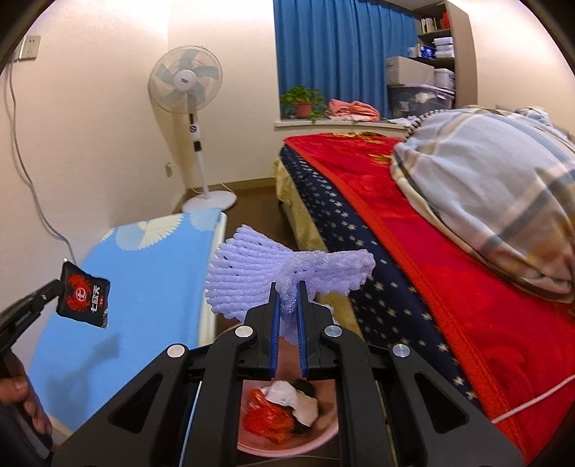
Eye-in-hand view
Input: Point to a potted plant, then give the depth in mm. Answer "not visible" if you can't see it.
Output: (304, 102), 1567mm
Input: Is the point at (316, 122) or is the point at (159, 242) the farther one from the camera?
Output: The point at (316, 122).
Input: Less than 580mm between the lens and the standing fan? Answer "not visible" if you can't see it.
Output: No.
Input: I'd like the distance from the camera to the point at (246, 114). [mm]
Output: 1384mm.
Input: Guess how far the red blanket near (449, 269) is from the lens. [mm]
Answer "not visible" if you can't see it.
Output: 213mm.
